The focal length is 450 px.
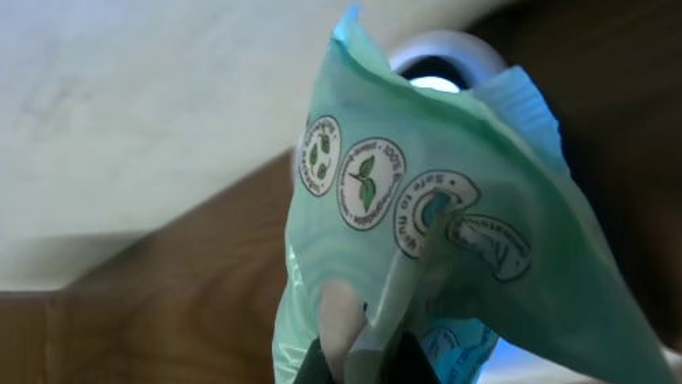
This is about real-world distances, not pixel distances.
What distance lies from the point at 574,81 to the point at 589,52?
1.3 cm

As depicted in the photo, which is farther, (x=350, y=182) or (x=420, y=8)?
(x=420, y=8)

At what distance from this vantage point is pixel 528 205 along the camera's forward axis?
0.082 m

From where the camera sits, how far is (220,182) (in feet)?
1.201

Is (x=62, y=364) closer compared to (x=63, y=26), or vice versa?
(x=63, y=26)

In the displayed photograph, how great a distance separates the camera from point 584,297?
83mm

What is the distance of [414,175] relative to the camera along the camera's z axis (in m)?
0.078

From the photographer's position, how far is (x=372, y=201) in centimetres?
8.0

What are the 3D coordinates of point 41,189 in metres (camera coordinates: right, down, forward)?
(-0.223, -0.002, 0.336)

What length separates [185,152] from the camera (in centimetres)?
30.4

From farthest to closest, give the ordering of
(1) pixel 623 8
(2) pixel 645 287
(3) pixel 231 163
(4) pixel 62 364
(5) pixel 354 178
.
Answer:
(4) pixel 62 364
(3) pixel 231 163
(1) pixel 623 8
(2) pixel 645 287
(5) pixel 354 178

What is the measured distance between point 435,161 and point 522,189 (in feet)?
0.059

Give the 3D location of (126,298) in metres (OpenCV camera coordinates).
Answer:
(-0.252, 0.126, 0.523)

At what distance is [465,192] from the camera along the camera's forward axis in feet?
0.261

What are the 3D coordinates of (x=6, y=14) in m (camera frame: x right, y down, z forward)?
(-0.128, -0.068, 0.175)

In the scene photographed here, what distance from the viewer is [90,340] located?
23.33 inches

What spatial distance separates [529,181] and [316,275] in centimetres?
4.4

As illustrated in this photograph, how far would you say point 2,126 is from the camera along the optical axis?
0.247m

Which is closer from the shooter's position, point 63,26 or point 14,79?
point 63,26

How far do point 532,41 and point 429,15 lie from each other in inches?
1.95

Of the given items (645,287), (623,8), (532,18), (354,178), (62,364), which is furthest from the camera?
(62,364)

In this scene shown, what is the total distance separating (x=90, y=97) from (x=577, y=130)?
0.766 feet
